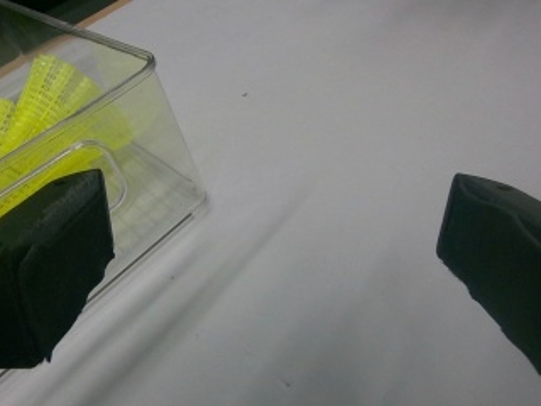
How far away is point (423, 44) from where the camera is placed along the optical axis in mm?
254

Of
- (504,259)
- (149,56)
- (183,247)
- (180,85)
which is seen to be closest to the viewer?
(504,259)

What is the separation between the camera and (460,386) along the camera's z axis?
0.389 ft

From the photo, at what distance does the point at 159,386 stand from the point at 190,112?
0.573ft

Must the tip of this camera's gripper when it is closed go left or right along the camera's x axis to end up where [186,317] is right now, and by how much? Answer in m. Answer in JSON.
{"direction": "left", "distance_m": 0.038}

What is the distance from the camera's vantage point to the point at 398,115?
8.26 inches

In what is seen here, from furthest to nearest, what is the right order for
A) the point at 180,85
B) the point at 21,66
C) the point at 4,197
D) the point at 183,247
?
the point at 21,66
the point at 180,85
the point at 183,247
the point at 4,197

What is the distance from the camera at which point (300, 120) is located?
222 millimetres

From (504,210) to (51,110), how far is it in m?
0.188

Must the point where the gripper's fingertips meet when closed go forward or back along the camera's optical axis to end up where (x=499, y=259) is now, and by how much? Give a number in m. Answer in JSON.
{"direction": "back", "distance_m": 0.033}

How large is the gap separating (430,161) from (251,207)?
9.0cm

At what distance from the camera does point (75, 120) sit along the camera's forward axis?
0.374 feet

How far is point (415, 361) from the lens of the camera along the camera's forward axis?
0.125 meters

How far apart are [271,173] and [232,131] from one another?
0.158ft

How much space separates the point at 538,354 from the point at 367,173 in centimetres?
12.2

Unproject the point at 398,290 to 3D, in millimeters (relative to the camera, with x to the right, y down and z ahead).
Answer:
(48, 33, 143)

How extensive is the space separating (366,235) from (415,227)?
21 millimetres

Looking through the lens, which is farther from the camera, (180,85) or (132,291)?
(180,85)

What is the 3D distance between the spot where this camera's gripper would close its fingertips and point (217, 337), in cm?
6.3

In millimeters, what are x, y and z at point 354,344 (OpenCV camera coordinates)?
(29, 50, 132)

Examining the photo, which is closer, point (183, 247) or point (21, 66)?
point (183, 247)

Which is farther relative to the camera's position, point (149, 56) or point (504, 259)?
point (149, 56)

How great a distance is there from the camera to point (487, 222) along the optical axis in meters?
0.081

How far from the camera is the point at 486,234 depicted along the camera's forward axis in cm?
8.2

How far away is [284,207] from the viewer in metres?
0.180

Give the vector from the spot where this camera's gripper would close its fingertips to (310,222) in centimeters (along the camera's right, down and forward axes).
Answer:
(1.5, 0.7, 5.9)

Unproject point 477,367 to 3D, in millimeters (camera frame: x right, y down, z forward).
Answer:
(66, 53, 121)
